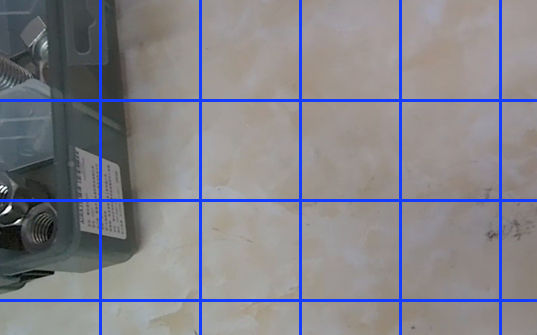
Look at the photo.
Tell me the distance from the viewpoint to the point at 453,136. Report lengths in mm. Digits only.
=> 192
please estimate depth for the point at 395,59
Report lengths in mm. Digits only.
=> 213
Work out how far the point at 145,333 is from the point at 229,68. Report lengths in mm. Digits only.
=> 129
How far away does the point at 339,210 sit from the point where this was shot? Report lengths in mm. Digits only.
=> 205
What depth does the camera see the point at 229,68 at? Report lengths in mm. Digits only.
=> 249
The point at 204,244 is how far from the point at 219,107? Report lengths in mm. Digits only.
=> 64
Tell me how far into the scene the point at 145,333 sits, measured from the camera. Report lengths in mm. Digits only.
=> 230
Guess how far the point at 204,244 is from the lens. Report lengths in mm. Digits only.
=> 229
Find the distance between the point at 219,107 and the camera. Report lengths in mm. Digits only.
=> 246
